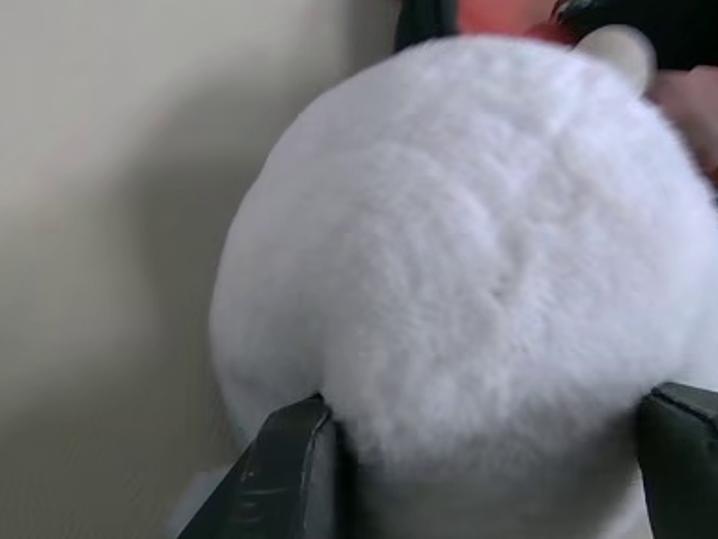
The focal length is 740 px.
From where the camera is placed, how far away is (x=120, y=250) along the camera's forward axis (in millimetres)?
131

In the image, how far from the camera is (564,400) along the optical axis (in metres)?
0.083

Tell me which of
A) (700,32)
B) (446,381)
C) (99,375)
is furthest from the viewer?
(700,32)

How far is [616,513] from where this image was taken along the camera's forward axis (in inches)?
3.63

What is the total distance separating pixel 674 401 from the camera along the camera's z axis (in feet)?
0.265

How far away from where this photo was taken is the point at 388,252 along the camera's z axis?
0.087 meters

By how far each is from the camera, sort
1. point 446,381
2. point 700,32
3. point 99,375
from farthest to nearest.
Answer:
point 700,32, point 99,375, point 446,381

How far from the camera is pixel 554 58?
10.4cm

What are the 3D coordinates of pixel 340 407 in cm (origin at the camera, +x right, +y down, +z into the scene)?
(-0.2, 1.6, 8.4)

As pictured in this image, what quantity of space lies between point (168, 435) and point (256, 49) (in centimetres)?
9.3

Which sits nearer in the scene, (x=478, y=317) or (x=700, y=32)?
(x=478, y=317)

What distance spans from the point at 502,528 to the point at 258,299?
4.5 centimetres

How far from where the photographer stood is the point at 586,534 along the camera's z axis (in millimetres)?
91

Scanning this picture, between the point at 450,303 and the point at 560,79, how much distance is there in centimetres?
3.9

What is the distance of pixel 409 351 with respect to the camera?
83 millimetres

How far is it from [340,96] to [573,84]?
3.4 centimetres

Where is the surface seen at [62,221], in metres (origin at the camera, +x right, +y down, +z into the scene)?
(-0.050, -0.008, 0.128)

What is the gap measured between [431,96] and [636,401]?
4.9cm

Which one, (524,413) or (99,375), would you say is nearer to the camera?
(524,413)

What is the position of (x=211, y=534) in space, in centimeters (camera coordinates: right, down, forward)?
(-1.4, 2.5, 6.7)

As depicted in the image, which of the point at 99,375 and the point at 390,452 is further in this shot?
the point at 99,375

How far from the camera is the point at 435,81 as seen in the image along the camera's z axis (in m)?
0.104
